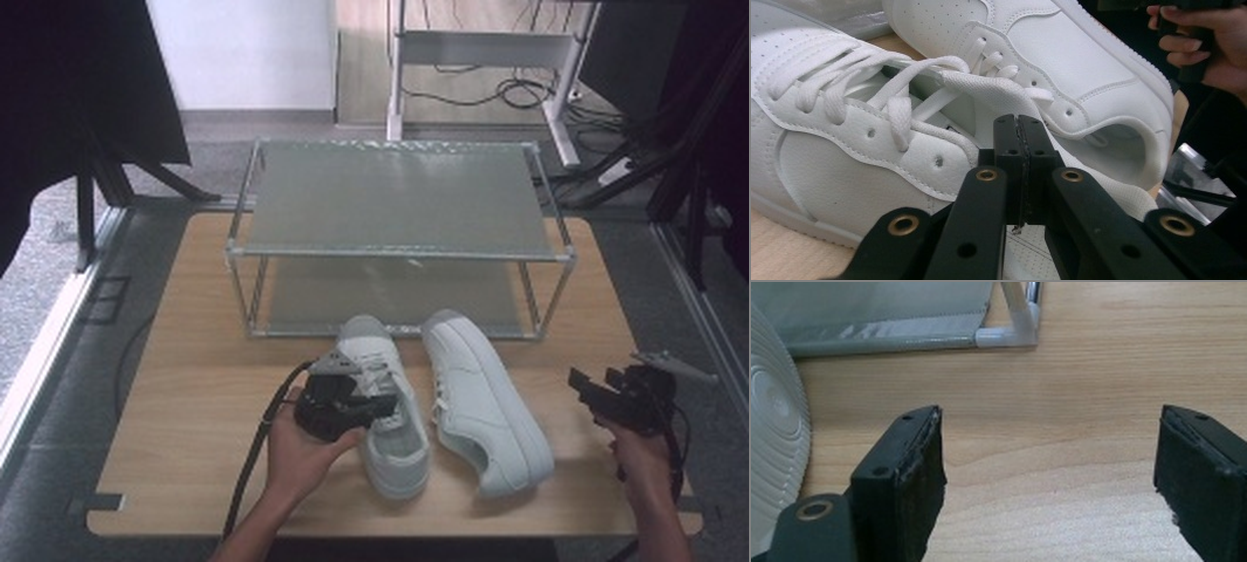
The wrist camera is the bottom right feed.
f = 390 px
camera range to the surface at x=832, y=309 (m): 0.293
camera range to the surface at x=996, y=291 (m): 0.259
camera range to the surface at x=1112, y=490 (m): 0.168
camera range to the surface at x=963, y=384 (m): 0.222
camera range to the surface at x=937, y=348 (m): 0.243
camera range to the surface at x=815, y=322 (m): 0.288
